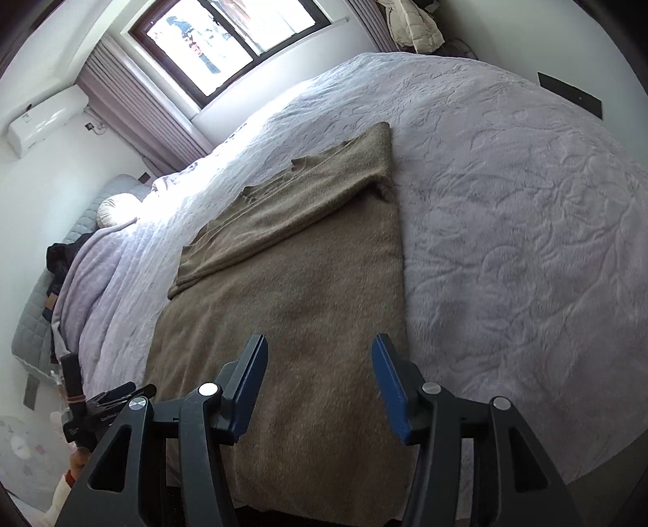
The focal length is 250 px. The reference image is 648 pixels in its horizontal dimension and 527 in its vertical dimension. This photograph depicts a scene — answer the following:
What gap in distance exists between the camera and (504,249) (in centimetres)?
12.5

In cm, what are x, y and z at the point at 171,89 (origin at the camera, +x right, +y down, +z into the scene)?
(-128.1, -151.7, 147.7)

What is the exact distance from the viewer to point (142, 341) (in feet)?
1.316

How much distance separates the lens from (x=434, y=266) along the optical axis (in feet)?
0.506

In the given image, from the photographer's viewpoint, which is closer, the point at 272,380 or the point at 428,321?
the point at 428,321

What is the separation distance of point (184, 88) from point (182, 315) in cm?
233.3

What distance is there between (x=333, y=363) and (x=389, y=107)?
0.397 m

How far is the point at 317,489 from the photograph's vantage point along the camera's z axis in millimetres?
106

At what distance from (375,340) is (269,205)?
11.42 inches

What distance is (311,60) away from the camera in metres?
1.430

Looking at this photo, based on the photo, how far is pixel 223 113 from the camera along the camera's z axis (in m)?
1.714

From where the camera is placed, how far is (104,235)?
0.935m

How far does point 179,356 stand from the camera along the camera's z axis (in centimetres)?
26.5

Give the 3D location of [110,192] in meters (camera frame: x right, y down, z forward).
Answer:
(-1.561, -0.551, 1.314)

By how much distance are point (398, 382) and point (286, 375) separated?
0.111 metres

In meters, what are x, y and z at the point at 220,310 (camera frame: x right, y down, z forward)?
(-0.116, 0.052, 0.264)

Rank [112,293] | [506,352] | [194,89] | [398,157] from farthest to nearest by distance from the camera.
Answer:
[194,89] → [112,293] → [398,157] → [506,352]

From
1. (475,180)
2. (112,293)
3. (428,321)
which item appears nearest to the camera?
(428,321)

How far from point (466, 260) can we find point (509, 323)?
5.0 cm

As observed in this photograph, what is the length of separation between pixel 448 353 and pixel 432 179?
0.487 feet

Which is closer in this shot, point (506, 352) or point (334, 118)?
point (506, 352)

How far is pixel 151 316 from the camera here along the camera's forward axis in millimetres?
443

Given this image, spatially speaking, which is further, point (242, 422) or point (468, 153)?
point (468, 153)
